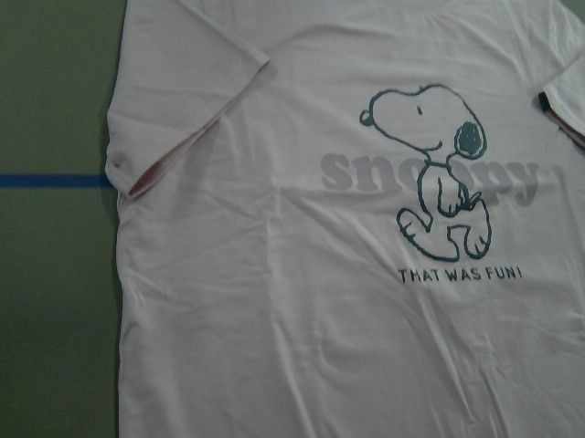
From where this photo was taken, how far away is the point at (x=436, y=413) (cm)? Number only.
Answer: 29.4
Say the depth of the point at (x=241, y=81). Report lengths in cm. Number only.
Answer: 34.5
Camera distance of the point at (x=141, y=55) (cm)? Number only.
Answer: 33.1
Please report how much more distance separates the camera from the point at (x=313, y=67) than from the point at (x=10, y=48). Report lengths in cm. Number only.
Answer: 6.0
More than 40 cm between the camera and the point at (x=34, y=88)? Write 1 for yes and 0 for no.
Answer: 0
Tell me how far into the scene the point at (x=195, y=293) sits, measured from the camera. Report lengths in cm. Number only.
Answer: 28.1
